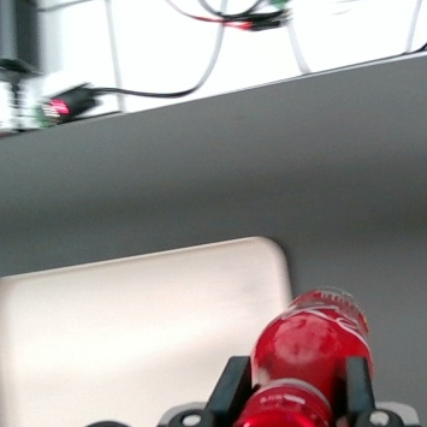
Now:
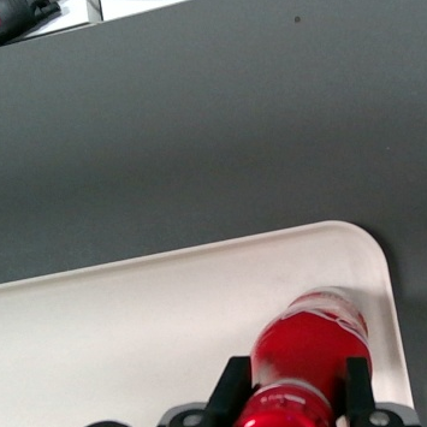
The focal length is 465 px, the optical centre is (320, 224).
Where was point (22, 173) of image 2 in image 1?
[77, 202]
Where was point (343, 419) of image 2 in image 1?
moved
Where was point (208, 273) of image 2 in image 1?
[185, 264]
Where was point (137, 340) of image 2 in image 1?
[144, 301]
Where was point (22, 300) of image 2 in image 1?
[77, 276]
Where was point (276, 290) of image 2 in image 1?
[222, 274]
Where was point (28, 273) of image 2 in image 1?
[81, 261]
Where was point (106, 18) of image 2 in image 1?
[128, 109]
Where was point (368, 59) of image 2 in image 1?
[278, 144]
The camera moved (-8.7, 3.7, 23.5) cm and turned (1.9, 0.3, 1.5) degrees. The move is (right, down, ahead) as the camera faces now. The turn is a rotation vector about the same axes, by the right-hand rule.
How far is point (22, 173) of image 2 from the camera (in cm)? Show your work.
Match in image 1: (77, 202)
Lens distortion: too large to triangulate
Depth by eye ≈ 33.9 cm
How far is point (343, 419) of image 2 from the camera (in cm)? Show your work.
Match in image 1: it moved, so can't triangulate
Depth by eye ≈ 14.9 cm
